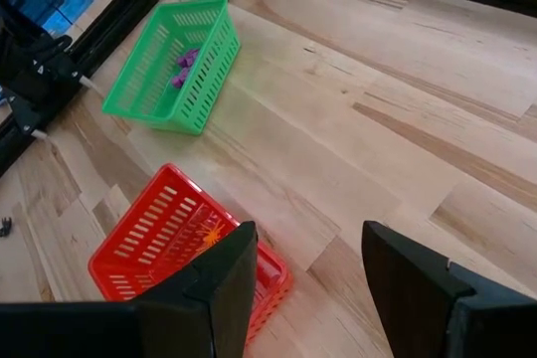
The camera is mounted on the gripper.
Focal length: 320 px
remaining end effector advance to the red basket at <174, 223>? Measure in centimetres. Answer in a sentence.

Looking down the gripper's axis, the fingertips are behind the red basket at <174, 223> by 17.5 centimetres.

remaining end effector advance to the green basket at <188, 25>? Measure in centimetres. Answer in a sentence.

Looking down the gripper's axis, the fingertips are behind the green basket at <188, 25> by 32.5 centimetres.

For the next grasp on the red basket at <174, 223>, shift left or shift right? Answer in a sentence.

Relative to the gripper, the red basket at <174, 223> is on the left.

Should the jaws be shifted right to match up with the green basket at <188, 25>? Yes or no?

no

